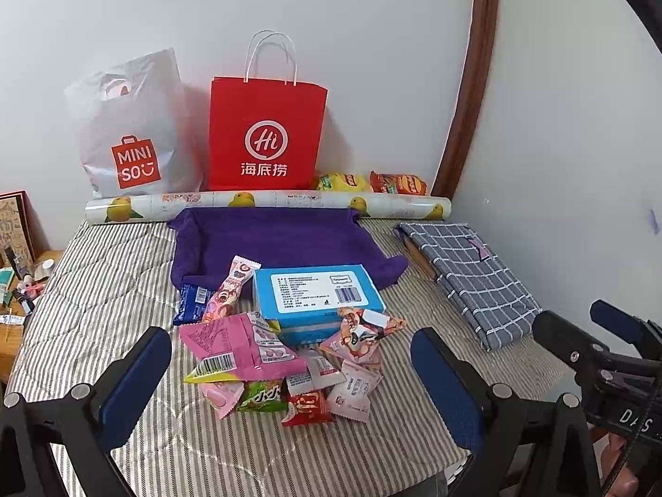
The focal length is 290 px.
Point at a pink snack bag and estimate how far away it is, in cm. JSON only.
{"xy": [238, 348], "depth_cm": 22.6}
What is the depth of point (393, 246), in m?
0.578
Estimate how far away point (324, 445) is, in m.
0.245
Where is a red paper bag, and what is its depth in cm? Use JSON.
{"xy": [266, 125], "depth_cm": 52.4}
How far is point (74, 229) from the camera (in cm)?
65.0
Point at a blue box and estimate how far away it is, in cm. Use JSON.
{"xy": [302, 297], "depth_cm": 34.1}
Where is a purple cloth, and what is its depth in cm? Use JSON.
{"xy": [276, 237], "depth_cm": 53.7}
